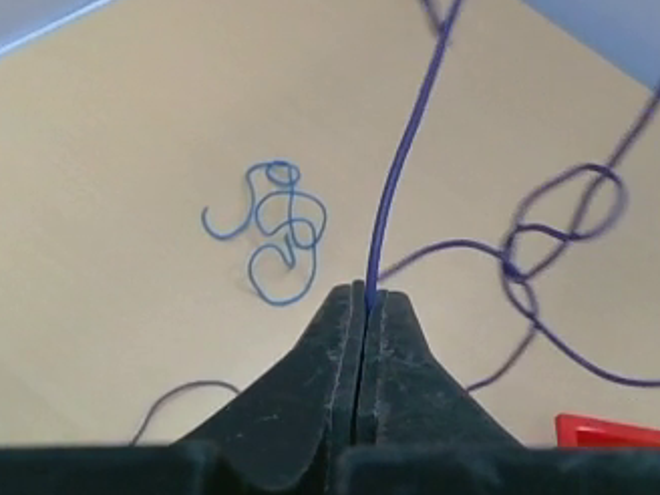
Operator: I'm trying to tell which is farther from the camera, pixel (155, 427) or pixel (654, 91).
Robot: That would be pixel (654, 91).
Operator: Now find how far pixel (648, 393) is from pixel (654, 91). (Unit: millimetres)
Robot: approx 376 millimeters
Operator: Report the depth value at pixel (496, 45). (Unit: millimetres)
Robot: I'd say 735 millimeters.
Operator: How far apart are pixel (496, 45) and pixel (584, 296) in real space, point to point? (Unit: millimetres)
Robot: roughly 278 millimeters
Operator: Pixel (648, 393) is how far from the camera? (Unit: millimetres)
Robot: 547 millimeters.
